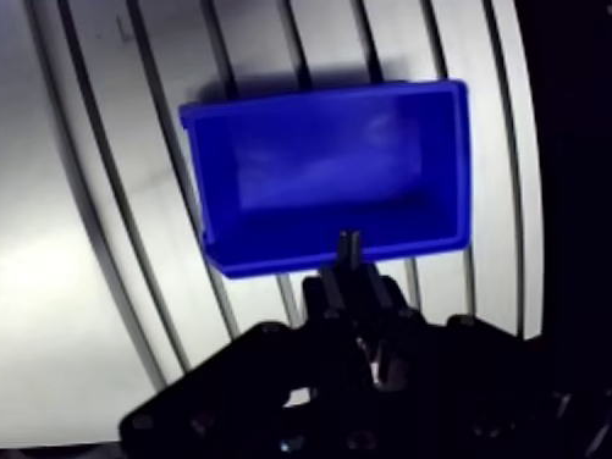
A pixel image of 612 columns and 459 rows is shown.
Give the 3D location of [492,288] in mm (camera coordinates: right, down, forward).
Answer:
(162, 50, 380)

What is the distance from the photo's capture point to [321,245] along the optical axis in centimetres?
29.2

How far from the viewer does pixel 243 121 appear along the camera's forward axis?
31.4cm

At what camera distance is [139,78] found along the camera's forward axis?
0.978 ft

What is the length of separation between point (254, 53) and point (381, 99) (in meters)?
0.093

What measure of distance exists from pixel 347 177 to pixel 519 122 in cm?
14.6

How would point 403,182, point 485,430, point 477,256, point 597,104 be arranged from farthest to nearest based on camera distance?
point 597,104 > point 477,256 > point 403,182 > point 485,430

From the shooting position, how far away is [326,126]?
1.054 feet

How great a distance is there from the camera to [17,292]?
0.328 metres

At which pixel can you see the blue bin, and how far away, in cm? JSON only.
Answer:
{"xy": [329, 159], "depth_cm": 32.9}

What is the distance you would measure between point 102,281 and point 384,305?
0.258 meters

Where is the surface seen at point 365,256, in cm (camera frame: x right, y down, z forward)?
(3.6, 1.6, 27.8)

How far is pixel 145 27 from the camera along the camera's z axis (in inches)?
11.29

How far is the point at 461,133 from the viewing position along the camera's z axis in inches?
10.33

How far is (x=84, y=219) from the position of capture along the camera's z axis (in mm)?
317

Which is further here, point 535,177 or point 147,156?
point 535,177

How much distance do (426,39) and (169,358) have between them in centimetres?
32.4

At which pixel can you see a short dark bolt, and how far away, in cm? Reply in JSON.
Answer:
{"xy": [349, 248], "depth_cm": 17.0}

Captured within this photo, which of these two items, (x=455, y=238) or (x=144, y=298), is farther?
(x=144, y=298)
